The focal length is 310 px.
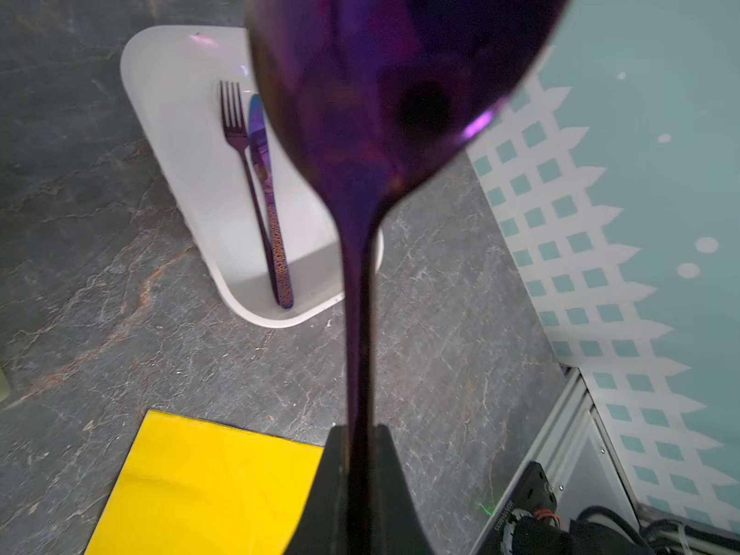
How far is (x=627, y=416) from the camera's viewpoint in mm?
572

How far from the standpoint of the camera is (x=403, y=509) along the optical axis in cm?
6.5

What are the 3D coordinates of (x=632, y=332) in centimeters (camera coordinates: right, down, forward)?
(41.9, 8.2, 51.5)

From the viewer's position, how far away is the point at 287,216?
330mm

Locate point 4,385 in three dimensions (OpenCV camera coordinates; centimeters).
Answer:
(-23.4, 6.5, 19.2)

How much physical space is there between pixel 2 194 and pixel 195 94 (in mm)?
169

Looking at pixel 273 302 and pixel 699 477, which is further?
pixel 699 477

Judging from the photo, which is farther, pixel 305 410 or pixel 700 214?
pixel 700 214

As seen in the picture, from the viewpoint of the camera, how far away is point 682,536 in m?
0.55

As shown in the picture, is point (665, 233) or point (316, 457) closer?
point (316, 457)

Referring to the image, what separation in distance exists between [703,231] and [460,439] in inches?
15.75

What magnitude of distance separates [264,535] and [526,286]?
55.8 cm

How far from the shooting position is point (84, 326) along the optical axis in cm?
22.4

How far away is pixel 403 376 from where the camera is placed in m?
0.38

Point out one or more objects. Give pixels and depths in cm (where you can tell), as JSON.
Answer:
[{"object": "white tray", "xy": [159, 120]}, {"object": "purple spoon", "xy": [363, 216]}, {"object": "fork", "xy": [238, 144], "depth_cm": 31.2}, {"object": "yellow paper napkin", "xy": [206, 480], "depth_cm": 24.8}]

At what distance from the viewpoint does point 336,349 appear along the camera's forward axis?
0.33 m

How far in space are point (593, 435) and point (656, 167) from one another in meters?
0.43

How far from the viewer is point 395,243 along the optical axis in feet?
1.36
